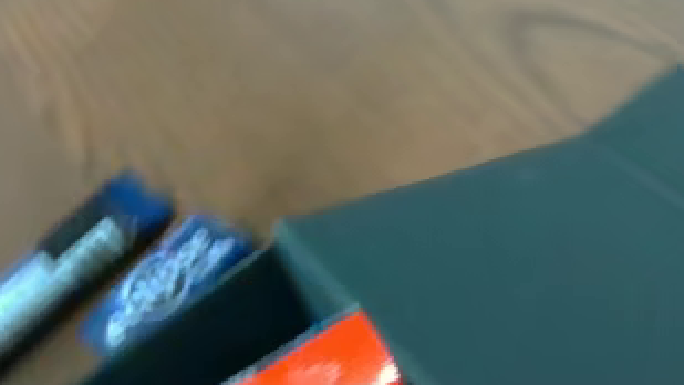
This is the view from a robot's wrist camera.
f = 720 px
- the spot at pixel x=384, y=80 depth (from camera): 0.422 metres
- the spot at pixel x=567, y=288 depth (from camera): 0.260 metres
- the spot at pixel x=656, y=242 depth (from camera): 0.296 metres
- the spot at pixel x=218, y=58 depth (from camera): 0.466 metres
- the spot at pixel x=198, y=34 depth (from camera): 0.487 metres
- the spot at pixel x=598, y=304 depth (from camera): 0.255 metres
